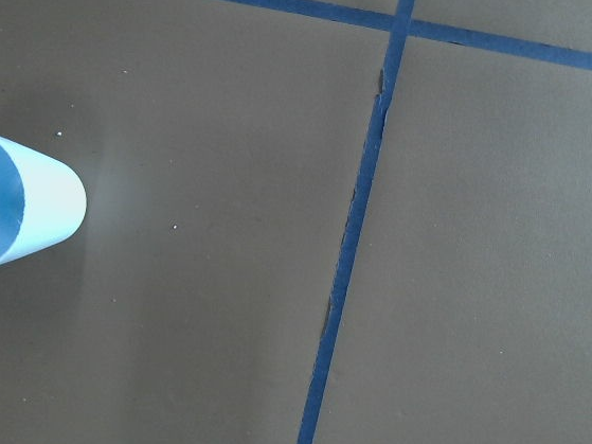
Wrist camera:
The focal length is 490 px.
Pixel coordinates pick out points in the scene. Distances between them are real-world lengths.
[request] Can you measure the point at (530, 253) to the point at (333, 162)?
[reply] 13.8 cm
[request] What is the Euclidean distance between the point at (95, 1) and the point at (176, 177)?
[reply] 12.7 cm
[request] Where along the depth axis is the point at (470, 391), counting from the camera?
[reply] 31.8 cm
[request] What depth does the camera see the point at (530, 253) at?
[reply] 31.3 cm
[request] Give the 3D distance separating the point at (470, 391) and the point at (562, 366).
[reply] 6.0 cm
